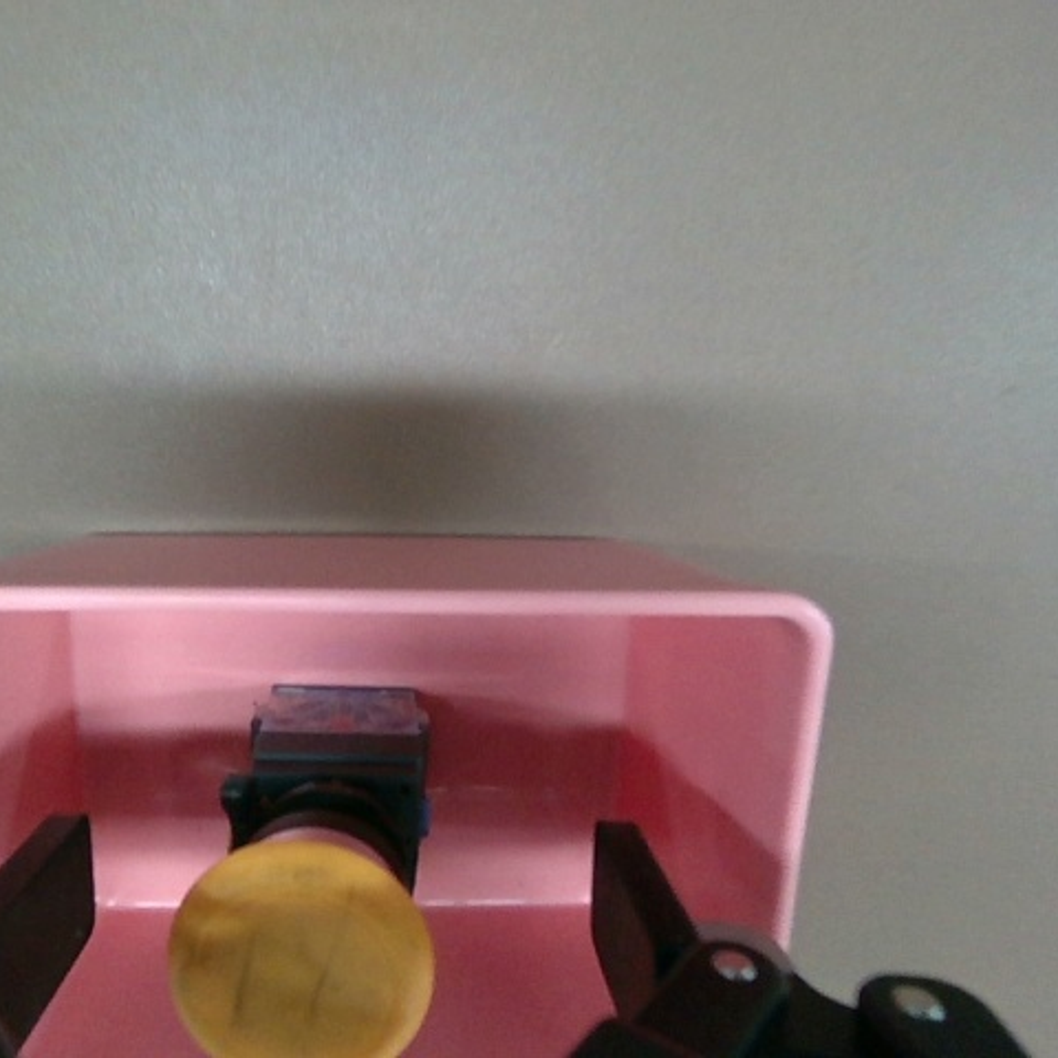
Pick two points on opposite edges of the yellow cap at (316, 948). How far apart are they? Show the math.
Real span ~ 3.8 cm
Endpoints: (170, 948), (430, 948)
Span in the image = 430 - 170 = 260 px
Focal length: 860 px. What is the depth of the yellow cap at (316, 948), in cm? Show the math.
Depth = focal length * real span / span in the image = 860 * 3.8 / 260 = 12.6 cm
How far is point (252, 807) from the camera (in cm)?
15.9
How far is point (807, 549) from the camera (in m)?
0.198
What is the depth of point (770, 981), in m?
0.101
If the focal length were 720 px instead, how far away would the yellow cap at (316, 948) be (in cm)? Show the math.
Depth = focal length * real span / span in the image = 720 * 3.8 / 260 = 10.5 cm
